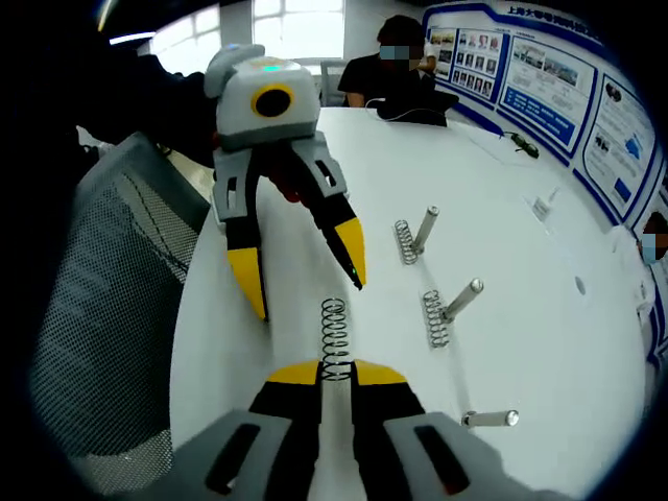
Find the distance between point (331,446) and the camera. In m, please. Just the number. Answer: 0.118
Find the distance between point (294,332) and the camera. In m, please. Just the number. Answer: 0.174
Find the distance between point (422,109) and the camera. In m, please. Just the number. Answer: 0.502
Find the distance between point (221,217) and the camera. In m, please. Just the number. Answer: 0.131
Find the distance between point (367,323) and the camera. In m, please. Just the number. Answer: 0.181
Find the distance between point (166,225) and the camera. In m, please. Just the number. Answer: 0.216
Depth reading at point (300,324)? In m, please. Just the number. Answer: 0.179
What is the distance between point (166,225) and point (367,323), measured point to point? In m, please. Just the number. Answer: 0.263
